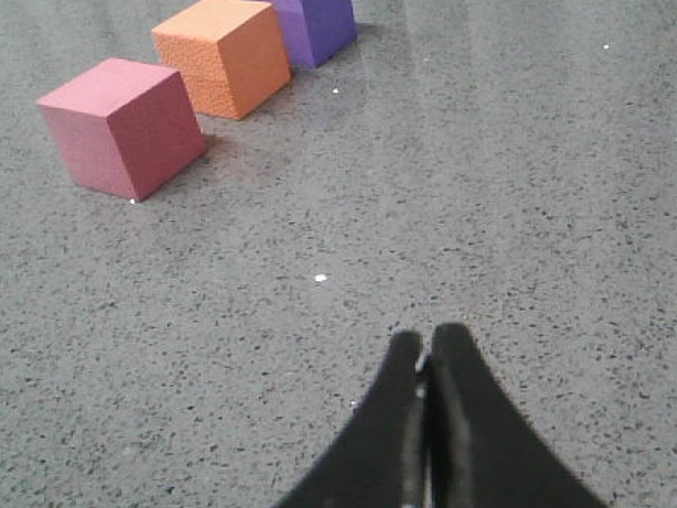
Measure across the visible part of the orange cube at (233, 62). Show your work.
True size ≈ 8.6 cm
Edge pixels: (197, 1), (258, 105)
Apparent size = √((258 − 197)² + (105 − 1)²) = 121 px
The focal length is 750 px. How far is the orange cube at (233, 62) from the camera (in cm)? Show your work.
Depth = focal length × true size ÷ apparent size = 750 × 8.6 ÷ 121 = 53.3 cm
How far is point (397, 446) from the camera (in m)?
0.081
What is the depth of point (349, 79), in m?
0.545
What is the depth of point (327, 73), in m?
0.558
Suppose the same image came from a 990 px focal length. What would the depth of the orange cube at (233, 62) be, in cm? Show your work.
Depth = focal length × true size ÷ apparent size = 990 × 8.6 ÷ 121 = 70.4 cm
